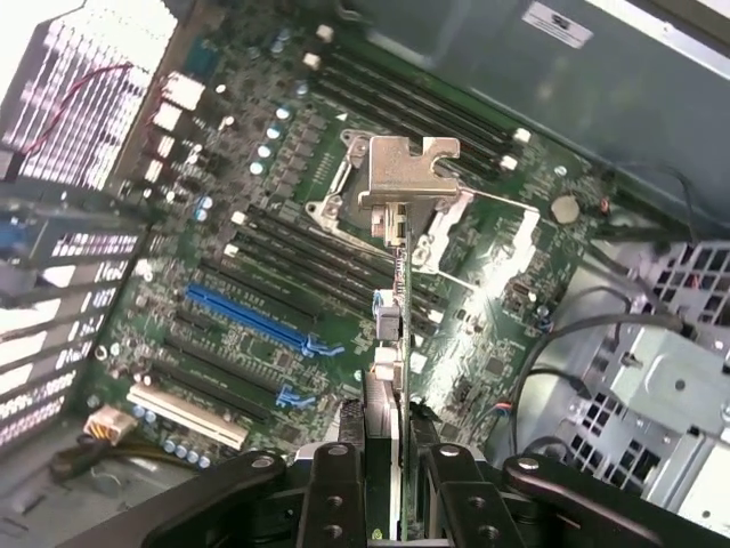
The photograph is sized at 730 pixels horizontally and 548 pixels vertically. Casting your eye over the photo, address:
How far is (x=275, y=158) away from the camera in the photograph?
309 millimetres

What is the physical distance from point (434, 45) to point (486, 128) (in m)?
0.07

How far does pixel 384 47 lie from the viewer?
1.001ft

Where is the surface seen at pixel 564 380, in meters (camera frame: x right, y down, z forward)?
(0.154, 0.078, 0.344)

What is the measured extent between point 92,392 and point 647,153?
404 millimetres

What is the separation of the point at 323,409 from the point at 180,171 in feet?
0.64

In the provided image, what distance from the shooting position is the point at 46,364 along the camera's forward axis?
0.26 metres

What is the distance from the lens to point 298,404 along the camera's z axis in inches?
12.21

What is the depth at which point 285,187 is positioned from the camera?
307 millimetres

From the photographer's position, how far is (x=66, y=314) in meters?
0.26

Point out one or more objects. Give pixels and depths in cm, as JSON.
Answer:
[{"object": "motherboard", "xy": [489, 365], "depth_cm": 32.4}]

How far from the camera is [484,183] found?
31.3cm

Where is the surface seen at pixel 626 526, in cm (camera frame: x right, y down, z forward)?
(4.7, 4.4, 7.9)

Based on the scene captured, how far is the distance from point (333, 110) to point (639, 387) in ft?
0.84

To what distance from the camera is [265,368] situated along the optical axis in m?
0.32

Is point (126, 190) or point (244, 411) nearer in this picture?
point (126, 190)

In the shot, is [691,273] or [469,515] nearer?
[469,515]

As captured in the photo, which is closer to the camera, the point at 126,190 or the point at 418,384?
the point at 126,190
